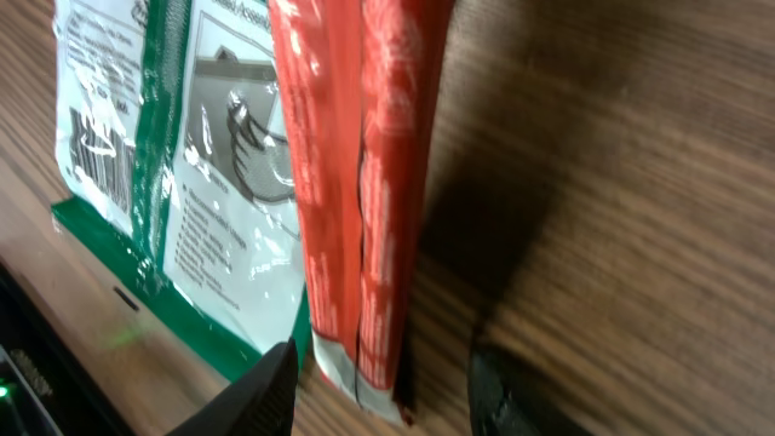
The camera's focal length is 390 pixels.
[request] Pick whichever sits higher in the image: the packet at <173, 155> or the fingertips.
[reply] The packet at <173, 155>
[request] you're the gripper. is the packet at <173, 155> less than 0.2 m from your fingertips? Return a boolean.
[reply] True
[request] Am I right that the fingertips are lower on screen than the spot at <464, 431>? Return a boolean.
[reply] False
